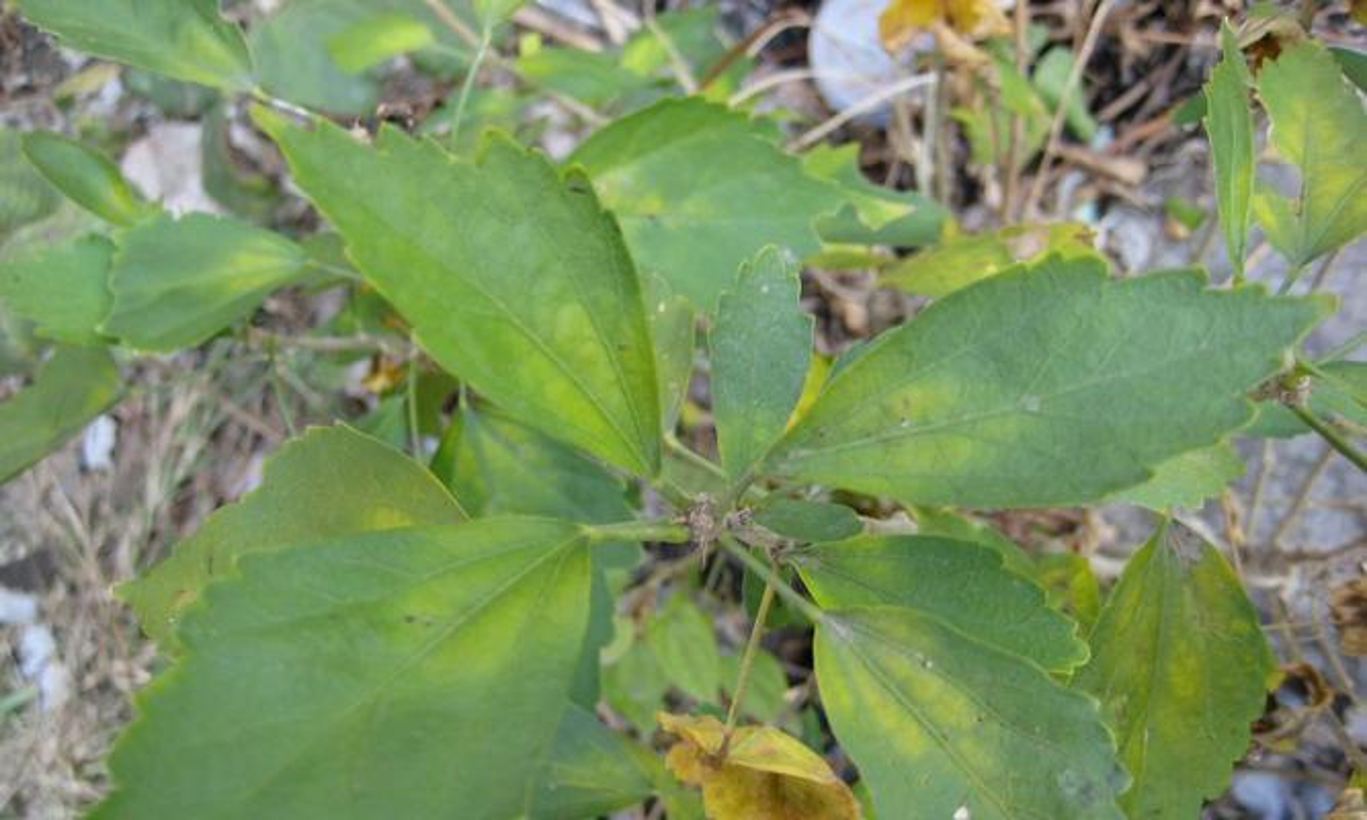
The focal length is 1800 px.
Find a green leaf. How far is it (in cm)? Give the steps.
Pixel: (1044, 388)
Edge pixels: (769, 458), (1331, 306)
Size in pixels = sqrt((1331 - 769)**2 + (458 - 306)**2) = 582 px
True size ~ 7.1 cm
Distance = focal length * true size / size in pixels = 1800 * 7.1 / 582 = 22.0 cm
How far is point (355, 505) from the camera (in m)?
0.261
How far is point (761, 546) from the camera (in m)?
0.251
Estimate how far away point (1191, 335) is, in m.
0.217
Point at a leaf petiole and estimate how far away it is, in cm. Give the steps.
Pixel: (751, 650)
Edge pixels: (724, 749), (773, 560)
Size in pixels = sqrt((773 - 724)**2 + (749 - 560)**2) = 195 px
True size ~ 2.7 cm
Distance = focal length * true size / size in pixels = 1800 * 2.7 / 195 = 24.9 cm
